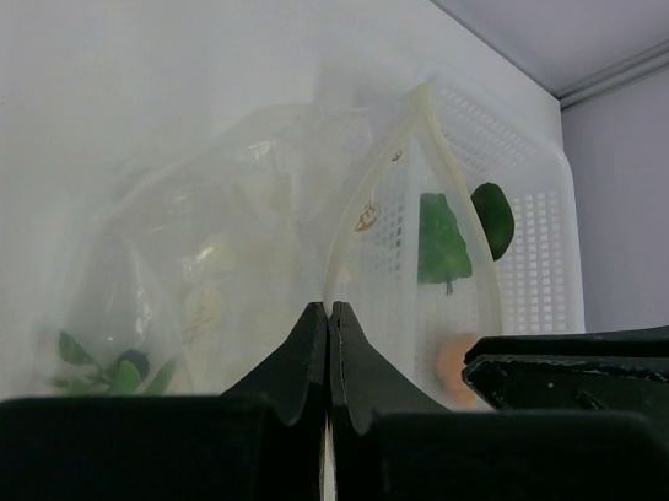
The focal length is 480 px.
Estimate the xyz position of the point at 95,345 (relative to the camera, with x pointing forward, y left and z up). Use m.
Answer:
(0.313, 0.159, -0.063)

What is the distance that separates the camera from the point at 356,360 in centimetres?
9.7

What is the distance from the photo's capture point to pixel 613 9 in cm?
68.0

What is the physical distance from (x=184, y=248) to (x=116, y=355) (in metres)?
0.091

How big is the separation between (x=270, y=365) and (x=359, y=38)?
52.1cm

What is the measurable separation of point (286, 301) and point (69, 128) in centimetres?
20.9

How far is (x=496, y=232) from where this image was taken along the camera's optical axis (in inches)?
20.95

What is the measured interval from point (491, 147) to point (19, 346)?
1.604 ft

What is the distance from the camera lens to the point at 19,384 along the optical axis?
0.283m

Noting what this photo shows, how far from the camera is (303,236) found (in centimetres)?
43.4

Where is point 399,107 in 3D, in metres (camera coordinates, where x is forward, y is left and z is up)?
(0.557, -0.075, 0.166)

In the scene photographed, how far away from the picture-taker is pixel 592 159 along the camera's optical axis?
31.87 inches

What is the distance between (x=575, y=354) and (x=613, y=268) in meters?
0.664

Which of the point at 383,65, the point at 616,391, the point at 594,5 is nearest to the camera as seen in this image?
the point at 616,391

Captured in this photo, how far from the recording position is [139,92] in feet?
1.205

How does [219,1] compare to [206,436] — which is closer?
[206,436]

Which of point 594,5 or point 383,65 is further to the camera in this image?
point 594,5

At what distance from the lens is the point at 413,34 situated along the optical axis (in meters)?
0.610

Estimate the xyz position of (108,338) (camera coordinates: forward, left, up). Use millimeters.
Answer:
(319, 153, -59)

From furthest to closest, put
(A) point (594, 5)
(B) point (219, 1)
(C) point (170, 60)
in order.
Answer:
(A) point (594, 5)
(B) point (219, 1)
(C) point (170, 60)

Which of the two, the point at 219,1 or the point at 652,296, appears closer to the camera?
the point at 219,1

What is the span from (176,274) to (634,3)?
0.715 meters

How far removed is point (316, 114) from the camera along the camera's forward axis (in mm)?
478
